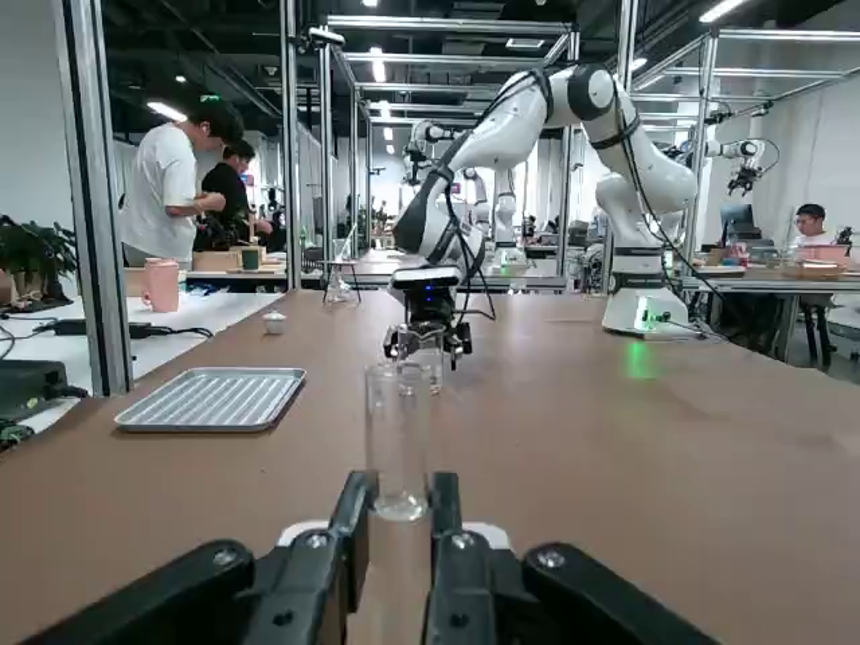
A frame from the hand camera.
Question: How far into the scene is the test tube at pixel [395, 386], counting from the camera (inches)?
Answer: 5.4 in.

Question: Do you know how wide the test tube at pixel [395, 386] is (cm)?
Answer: 1.6 cm.

